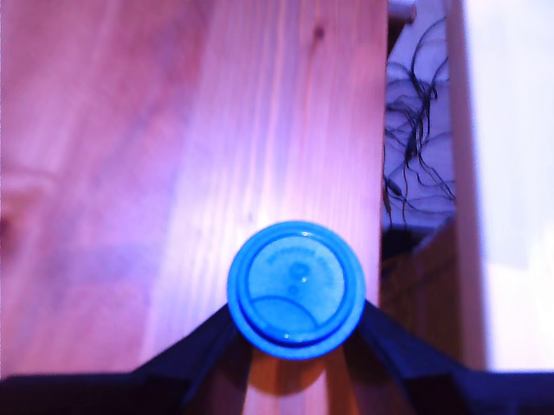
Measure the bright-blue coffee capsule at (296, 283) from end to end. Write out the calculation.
Real size ~ 3.4 cm
Edges: (296, 221), (296, 359)
Size in the image = 359 - 221 = 138 px
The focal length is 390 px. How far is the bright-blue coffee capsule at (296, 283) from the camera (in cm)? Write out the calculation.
Distance from the camera = focal length * real size / size in the image = 390 * 3.4 / 138 = 9.6 cm
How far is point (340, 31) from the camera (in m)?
0.193
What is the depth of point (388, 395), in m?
0.083
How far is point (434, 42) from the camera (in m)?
1.085
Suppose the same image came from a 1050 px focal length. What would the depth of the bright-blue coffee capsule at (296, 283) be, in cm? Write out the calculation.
Distance from the camera = focal length * real size / size in the image = 1050 * 3.4 / 138 = 25.9 cm
